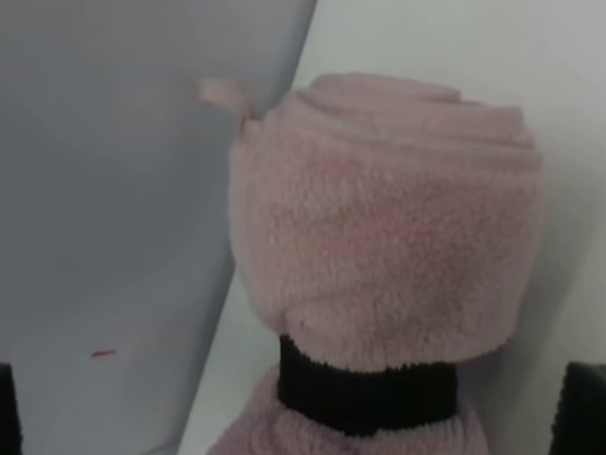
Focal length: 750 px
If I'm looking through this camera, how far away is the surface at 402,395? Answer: 8.9 in
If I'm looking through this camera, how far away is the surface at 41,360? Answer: 11.5 in
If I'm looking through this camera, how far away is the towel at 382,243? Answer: 8.1 in
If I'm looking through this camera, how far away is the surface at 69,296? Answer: 11.3 in
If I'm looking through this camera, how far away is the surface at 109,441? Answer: 14.0 in
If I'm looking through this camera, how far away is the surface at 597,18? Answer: 9.2 in
